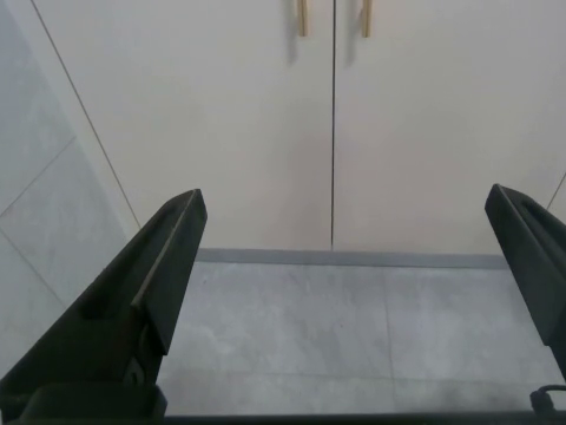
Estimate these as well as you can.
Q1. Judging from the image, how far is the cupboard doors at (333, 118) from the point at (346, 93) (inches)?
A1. 1.8 inches

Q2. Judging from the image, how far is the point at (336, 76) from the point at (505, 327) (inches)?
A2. 25.4 inches

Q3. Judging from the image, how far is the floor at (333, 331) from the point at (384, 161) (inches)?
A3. 15.6 inches

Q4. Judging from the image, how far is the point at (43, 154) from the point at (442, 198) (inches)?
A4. 26.0 inches

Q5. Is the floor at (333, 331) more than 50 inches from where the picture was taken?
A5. no

